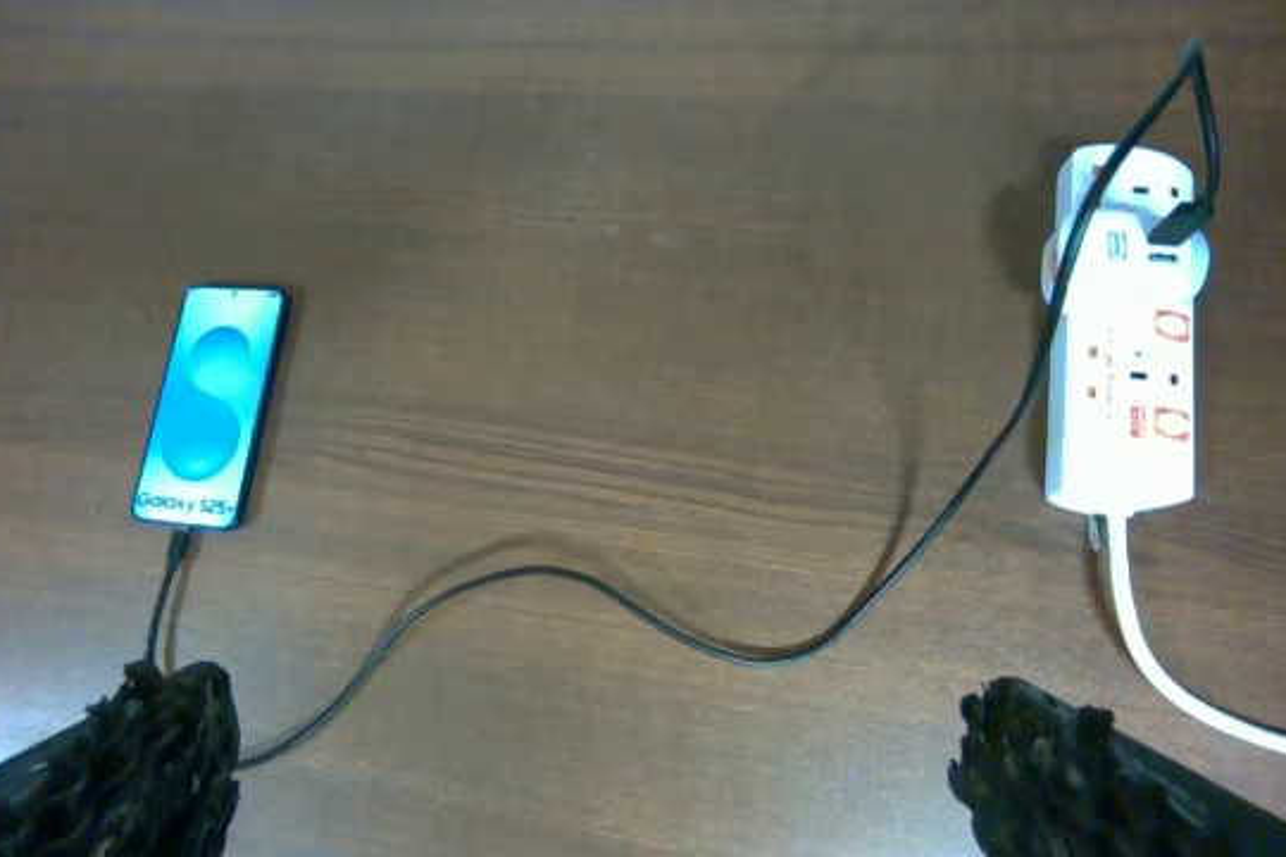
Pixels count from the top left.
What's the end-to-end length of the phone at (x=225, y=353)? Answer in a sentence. Taking its longest dimension, the phone at (x=225, y=353) measures about 15.8 centimetres.
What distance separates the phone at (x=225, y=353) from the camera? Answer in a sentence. The distance from the camera to the phone at (x=225, y=353) is 49.8 centimetres.
